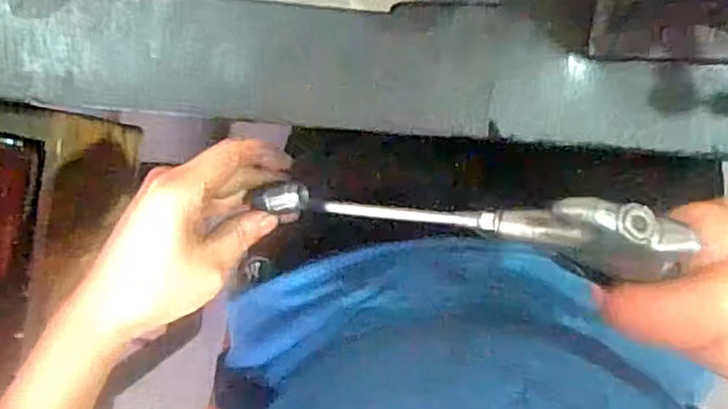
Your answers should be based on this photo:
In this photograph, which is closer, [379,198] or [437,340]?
[379,198]

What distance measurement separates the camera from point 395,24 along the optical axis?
35.7cm

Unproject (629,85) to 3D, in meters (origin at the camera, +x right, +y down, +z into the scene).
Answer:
(0.137, -0.062, 0.359)

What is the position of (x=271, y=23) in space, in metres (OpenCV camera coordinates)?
(-0.052, -0.100, 0.360)

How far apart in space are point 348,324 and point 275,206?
0.436ft

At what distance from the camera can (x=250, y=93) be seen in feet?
1.191

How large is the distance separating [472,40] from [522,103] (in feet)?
0.141

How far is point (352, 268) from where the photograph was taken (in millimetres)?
471

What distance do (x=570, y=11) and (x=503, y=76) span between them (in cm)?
4.5

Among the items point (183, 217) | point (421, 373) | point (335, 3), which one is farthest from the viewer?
point (421, 373)

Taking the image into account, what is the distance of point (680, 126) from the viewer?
14.25 inches

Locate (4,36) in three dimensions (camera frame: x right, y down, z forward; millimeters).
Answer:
(-208, -97, 362)

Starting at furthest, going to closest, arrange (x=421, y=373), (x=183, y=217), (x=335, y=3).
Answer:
1. (x=421, y=373)
2. (x=335, y=3)
3. (x=183, y=217)

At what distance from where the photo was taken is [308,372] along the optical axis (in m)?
0.451

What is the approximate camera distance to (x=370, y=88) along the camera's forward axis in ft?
1.194

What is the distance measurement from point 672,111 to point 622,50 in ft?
0.138

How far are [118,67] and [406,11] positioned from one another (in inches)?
6.44

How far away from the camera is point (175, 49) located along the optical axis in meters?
0.362

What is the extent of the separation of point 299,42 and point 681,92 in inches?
7.93

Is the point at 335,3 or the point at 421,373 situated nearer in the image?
the point at 335,3

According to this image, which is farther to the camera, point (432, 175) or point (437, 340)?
point (437, 340)

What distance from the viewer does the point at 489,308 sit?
43.7 cm

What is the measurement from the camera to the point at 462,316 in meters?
0.437
